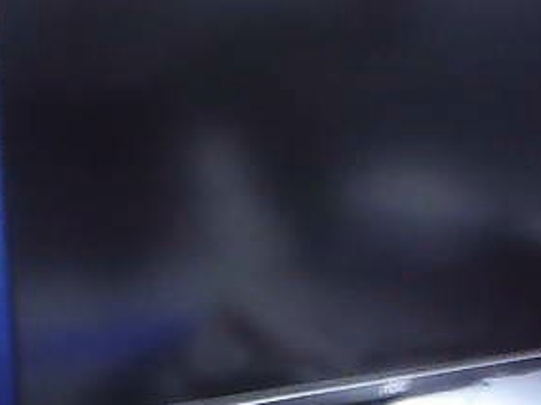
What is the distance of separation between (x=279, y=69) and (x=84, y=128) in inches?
5.69

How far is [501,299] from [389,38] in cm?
25.5

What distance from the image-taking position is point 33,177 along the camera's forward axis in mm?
574

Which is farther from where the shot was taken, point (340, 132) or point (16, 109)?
point (340, 132)

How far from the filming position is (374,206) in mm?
684

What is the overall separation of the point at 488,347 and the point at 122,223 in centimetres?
34.8

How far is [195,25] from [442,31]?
0.19 metres

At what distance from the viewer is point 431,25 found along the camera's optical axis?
654 millimetres

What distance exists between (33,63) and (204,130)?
13.0 cm

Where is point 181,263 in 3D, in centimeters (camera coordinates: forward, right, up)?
(63.6, -6.5, -4.5)

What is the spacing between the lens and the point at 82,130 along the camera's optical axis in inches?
22.71

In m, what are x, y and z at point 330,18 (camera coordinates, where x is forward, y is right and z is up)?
(0.619, 0.042, 0.131)

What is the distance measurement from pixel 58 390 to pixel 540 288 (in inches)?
16.30

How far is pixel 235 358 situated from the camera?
678 mm

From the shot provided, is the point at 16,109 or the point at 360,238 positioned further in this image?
the point at 360,238

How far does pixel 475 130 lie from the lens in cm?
69.8

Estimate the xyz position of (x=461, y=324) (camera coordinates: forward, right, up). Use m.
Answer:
(0.751, 0.159, -0.102)

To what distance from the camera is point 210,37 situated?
1.928ft

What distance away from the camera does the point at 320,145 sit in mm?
650

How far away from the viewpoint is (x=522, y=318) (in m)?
0.77
